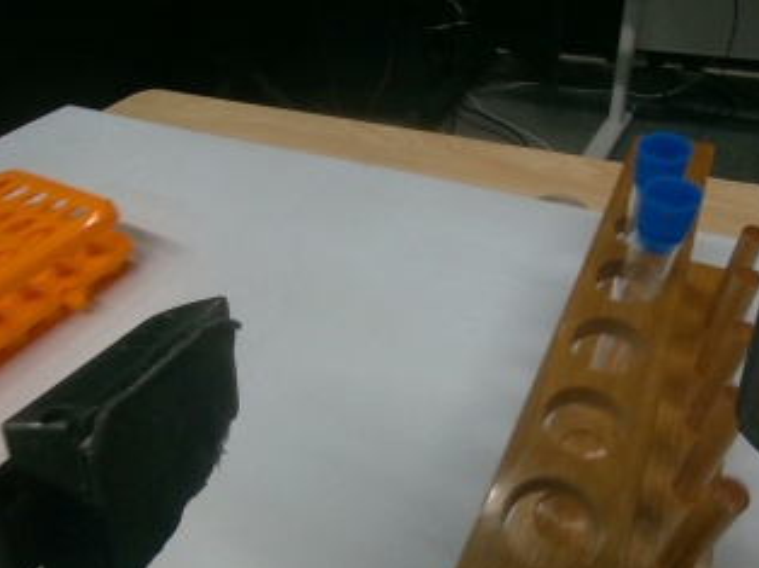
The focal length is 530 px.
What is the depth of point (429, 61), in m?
1.631
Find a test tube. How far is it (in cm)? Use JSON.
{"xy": [673, 196], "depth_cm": 15.3}
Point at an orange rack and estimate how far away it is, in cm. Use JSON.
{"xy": [25, 247], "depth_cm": 29.8}
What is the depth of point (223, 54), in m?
1.486
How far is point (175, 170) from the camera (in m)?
0.447
